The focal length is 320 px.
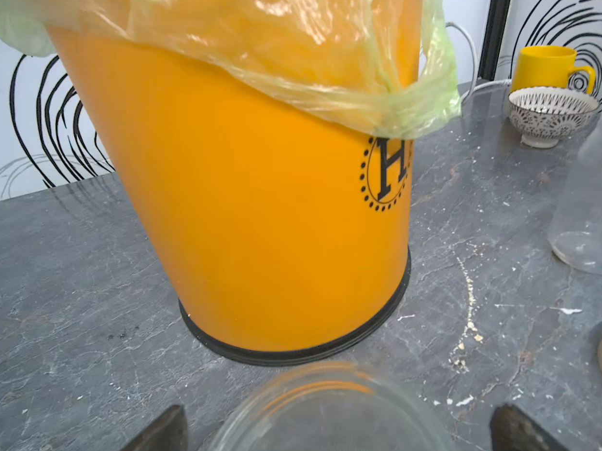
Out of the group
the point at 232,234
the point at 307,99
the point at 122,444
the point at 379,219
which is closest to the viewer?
the point at 307,99

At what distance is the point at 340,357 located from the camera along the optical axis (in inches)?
9.68

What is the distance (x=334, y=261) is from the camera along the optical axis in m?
0.20

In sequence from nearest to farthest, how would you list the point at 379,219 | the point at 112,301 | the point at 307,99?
the point at 307,99
the point at 379,219
the point at 112,301

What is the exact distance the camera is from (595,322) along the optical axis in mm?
229

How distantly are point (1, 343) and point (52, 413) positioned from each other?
0.11m

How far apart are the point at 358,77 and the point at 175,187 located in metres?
0.11

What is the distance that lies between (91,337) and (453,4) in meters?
0.82

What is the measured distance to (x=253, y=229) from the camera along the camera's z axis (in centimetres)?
18.3

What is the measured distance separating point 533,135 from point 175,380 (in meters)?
0.52

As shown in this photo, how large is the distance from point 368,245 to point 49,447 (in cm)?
25.0

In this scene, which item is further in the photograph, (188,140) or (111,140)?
(111,140)

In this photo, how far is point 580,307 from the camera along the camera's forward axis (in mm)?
242

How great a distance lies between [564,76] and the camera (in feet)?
1.51

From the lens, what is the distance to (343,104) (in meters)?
0.15

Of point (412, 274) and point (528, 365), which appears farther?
point (412, 274)

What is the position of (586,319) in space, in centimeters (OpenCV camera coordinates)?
(23.0, 7.1, 23.4)

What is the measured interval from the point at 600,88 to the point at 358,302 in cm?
67.5

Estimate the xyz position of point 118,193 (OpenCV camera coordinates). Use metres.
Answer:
(-0.261, -0.043, 0.509)

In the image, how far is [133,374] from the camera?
26.9 centimetres

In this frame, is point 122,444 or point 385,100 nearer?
point 385,100

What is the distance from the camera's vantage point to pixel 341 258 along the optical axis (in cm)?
20.6

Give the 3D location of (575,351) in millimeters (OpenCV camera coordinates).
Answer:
(205, 88, 216)
